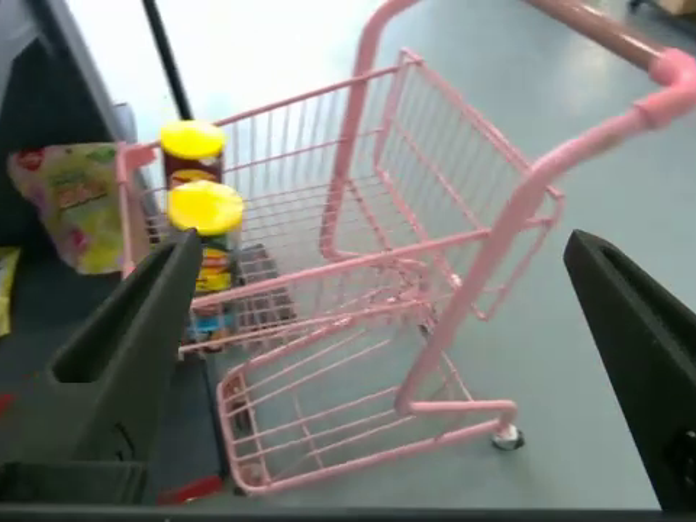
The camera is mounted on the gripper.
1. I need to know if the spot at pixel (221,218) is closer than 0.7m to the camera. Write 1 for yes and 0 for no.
1
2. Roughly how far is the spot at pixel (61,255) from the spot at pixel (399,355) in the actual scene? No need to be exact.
The segment joining the spot at pixel (61,255) and the spot at pixel (399,355) has a length of 0.8m.
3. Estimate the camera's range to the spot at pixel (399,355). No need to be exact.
The range from the camera to the spot at pixel (399,355) is 1.2m.
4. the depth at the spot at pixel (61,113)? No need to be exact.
Along the camera's viewing axis, the spot at pixel (61,113) is 0.7m out.
